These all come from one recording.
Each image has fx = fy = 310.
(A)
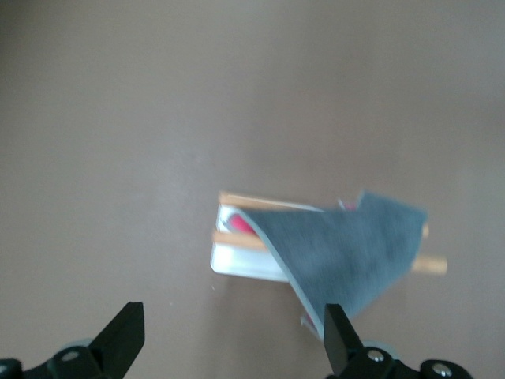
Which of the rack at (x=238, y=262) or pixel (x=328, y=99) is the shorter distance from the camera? the rack at (x=238, y=262)
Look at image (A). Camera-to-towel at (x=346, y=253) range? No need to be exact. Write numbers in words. twenty-five centimetres
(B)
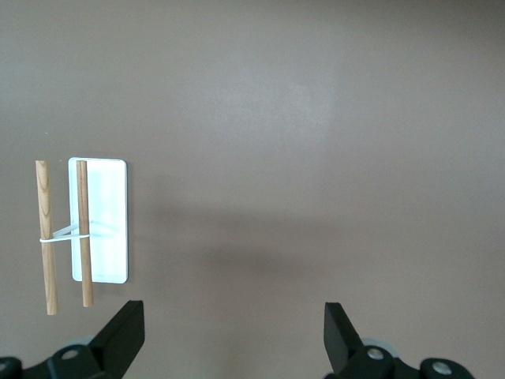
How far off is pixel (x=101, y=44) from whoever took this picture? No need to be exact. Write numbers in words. fifty-three centimetres
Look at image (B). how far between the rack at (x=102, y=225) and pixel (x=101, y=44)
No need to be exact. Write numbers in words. thirty-two centimetres
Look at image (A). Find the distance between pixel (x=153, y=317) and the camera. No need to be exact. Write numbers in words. thirty-eight centimetres
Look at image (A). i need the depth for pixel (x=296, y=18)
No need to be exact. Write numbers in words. forty-nine centimetres
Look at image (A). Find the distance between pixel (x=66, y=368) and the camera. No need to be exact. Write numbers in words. ten centimetres
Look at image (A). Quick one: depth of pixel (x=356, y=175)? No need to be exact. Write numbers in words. forty-five centimetres
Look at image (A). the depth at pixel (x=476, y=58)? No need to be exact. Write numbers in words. fifty-two centimetres
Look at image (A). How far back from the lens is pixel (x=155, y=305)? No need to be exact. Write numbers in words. thirty-eight centimetres
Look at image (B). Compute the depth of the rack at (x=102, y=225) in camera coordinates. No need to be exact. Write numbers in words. fifty-seven centimetres
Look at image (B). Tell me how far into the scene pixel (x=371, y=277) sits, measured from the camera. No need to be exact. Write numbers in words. fifty-nine centimetres
